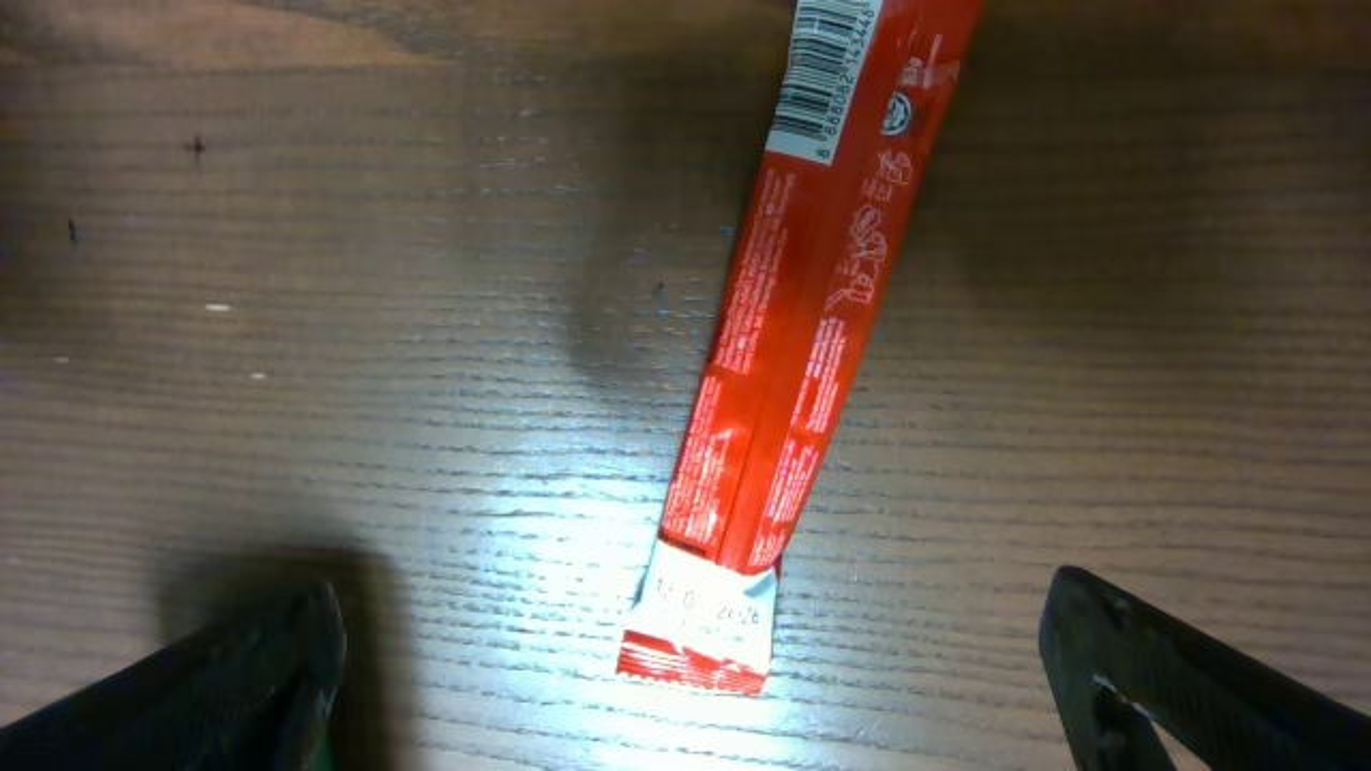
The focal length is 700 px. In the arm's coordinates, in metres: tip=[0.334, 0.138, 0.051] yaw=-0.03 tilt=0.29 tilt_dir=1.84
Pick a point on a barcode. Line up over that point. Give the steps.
Barcode: pixel (817, 56)
Where the gripper would land: (700, 511)
Offset right in the image ≈ 0.021 m
Offset up in the image ≈ 0.090 m
Image right, in the arm's axes = (cos(yaw), sin(yaw)) = (cos(-0.03), sin(-0.03)) = (1.000, -0.030)
Image up, in the arm's axes = (-sin(yaw), cos(yaw)) = (0.030, 1.000)
Move = offset right × image right + offset up × image up = 0.021 × (1.000, -0.030) + 0.090 × (0.030, 1.000) = (0.024, 0.089) m
Target = tip + move = (0.334, 0.138) + (0.024, 0.089) = (0.358, 0.227) m
Distance to move = √(0.024² + 0.089²) = 0.092 m
Lined up already (within 0.02 m)? 0.092 ≥ 0.02, so no
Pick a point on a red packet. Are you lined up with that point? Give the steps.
Red packet: pixel (879, 50)
Where the gripper would land: (700, 511)
Offset right in the image ≈ 0.032 m
Offset up in the image ≈ 0.090 m
Image right, in the arm's axes = (cos(yaw), sin(yaw)) = (cos(-0.03), sin(-0.03)) = (1.000, -0.030)
Image up, in the arm's axes = (-sin(yaw), cos(yaw)) = (0.030, 1.000)
Move = offset right × image right + offset up × image up = 0.032 × (1.000, -0.030) + 0.090 × (0.030, 1.000) = (0.035, 0.089) m
Target = tip + move = (0.334, 0.138) + (0.035, 0.089) = (0.369, 0.227) m
Distance to move = √(0.035² + 0.089²) = 0.096 m
Lined up (within 0.02 m)? 0.096 ≥ 0.02, so no
